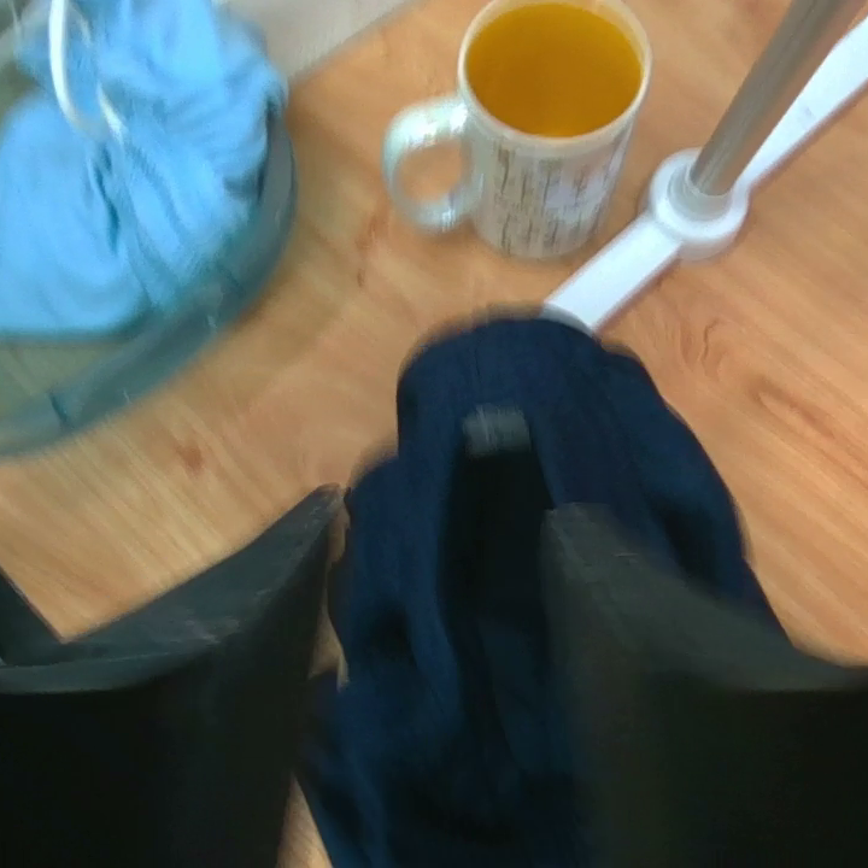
1. Would a person carrying the light blue garment near (89, 221) over to the cup near (539, 112) have to move it toward the right or the left side of the photo? Answer in JSON.
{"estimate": "right"}
2. Can you tell me whether moving the gripper 10 cm forward would leave its fingertips short of the light blue garment near (89, 221)? Answer in JSON.
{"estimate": true}
